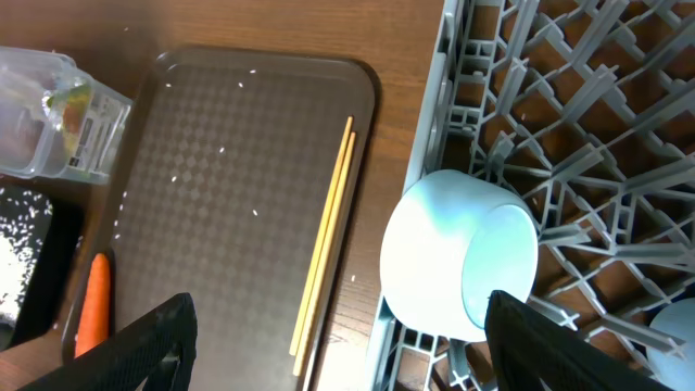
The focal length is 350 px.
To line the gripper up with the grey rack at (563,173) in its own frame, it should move 7.0 inches to the right and 1.3 inches down.
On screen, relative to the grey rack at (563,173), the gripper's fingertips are lower.
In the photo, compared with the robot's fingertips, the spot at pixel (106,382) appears lower.
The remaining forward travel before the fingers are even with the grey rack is 7.8 inches.
